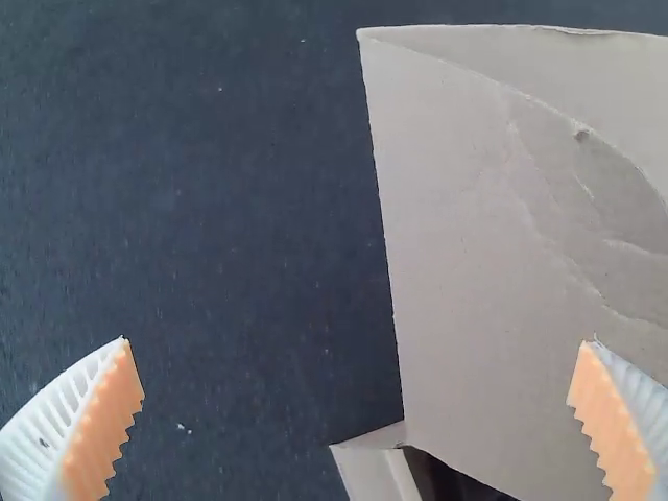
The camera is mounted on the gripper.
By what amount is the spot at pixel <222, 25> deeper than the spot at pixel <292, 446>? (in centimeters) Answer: 6.1
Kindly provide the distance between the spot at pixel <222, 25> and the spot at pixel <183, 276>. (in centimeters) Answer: 15.8
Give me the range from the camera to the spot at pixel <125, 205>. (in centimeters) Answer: 26.5
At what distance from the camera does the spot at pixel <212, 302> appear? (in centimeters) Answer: 26.3
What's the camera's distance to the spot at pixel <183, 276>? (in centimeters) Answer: 26.3
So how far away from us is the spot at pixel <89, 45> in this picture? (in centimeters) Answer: 28.6
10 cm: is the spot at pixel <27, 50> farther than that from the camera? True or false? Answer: True
